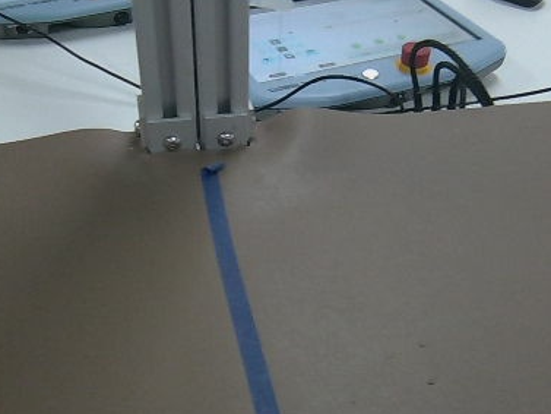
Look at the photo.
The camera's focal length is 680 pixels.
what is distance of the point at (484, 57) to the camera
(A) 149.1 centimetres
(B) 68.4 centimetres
B
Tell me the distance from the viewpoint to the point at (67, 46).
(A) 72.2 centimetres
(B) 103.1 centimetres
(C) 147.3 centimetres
A
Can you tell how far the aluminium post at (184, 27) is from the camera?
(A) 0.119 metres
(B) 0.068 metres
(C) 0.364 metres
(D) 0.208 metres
C
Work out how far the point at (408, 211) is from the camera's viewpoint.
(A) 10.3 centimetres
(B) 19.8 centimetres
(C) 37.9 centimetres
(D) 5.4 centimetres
C
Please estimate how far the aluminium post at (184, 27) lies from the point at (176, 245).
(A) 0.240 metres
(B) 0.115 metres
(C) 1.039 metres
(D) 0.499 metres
B
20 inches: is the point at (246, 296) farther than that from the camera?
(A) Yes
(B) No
B
